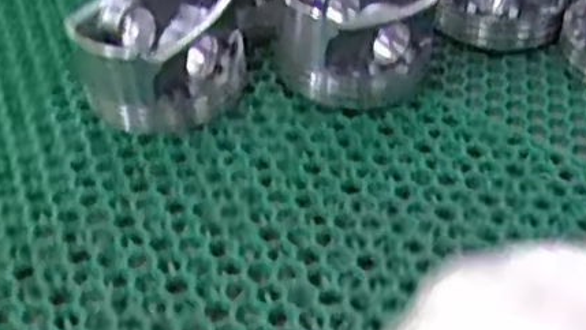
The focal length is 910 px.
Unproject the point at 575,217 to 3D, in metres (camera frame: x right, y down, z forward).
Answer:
(0.121, 0.023, 0.379)

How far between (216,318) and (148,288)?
3.1 centimetres

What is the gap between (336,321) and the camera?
345 millimetres

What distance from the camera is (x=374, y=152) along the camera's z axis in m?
0.413

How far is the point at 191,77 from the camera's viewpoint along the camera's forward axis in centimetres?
42.5

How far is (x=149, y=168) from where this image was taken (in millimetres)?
411

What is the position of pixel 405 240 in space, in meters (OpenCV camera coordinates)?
(0.046, 0.031, 0.371)

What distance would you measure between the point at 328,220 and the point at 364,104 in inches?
2.84

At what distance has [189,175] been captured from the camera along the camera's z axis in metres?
0.406

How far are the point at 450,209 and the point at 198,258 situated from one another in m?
0.106

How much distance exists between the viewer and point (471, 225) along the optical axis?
0.378 meters

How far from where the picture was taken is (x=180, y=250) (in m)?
0.376

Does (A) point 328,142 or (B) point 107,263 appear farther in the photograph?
(A) point 328,142

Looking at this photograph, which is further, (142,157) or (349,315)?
(142,157)

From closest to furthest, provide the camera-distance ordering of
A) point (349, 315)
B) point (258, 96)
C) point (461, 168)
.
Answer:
point (349, 315) < point (461, 168) < point (258, 96)

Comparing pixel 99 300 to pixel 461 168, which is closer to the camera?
pixel 99 300

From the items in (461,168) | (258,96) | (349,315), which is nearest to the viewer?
(349,315)

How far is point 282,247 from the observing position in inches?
14.69

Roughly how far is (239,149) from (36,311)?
0.113 m

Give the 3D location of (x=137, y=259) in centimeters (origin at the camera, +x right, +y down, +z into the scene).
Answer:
(-6.1, 3.7, 37.2)

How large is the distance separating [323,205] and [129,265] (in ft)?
0.268

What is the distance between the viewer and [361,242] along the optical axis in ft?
1.224

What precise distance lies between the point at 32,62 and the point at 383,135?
0.184 meters
